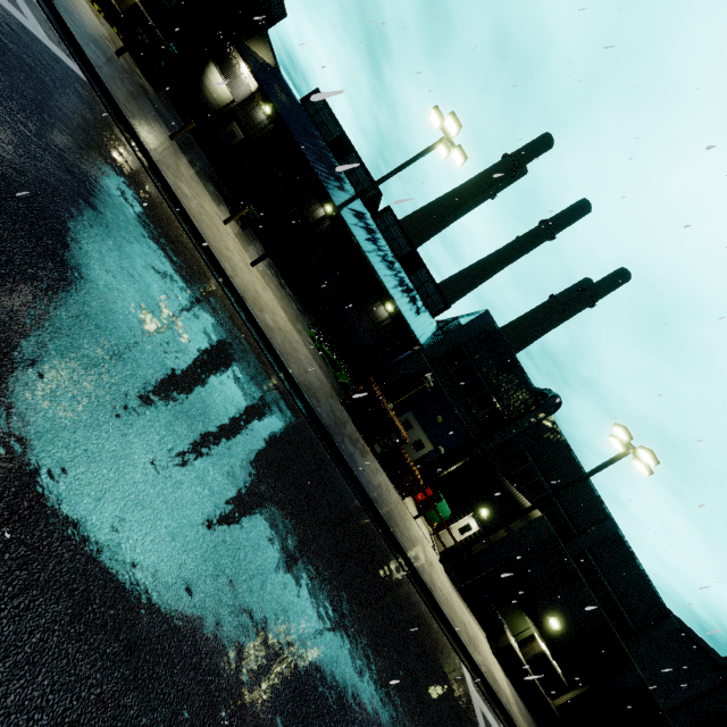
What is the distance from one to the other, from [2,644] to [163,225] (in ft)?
29.7

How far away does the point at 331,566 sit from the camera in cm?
682

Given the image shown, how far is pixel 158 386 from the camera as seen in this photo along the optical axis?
16.7 feet

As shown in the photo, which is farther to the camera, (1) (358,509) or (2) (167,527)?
(1) (358,509)

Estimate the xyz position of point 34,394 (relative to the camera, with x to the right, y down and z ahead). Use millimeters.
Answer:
(-2999, 285, 3314)

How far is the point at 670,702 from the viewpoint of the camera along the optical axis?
3597 cm

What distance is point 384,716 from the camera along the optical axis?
5570mm

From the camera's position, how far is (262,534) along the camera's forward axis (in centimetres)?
537

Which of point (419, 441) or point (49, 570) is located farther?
point (419, 441)

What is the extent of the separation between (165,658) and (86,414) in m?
2.37

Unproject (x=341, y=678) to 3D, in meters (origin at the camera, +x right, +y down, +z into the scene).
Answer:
(-0.31, 4.43, 5.11)

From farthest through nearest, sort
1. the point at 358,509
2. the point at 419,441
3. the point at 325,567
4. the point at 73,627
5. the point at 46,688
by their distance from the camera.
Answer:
the point at 419,441 > the point at 358,509 > the point at 325,567 > the point at 73,627 > the point at 46,688

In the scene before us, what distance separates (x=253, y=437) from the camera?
6.93m

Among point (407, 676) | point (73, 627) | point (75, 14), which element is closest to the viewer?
point (73, 627)

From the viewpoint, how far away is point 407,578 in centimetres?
1103

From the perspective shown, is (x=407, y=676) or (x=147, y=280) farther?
(x=407, y=676)

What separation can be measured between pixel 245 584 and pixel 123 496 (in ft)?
6.17

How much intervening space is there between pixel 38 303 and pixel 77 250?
5.42ft

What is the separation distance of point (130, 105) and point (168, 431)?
1298 cm

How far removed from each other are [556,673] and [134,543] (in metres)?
19.3

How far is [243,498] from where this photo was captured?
545 centimetres

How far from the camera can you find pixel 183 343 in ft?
21.3

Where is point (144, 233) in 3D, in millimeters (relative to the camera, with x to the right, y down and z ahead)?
(-4664, -2774, 7754)
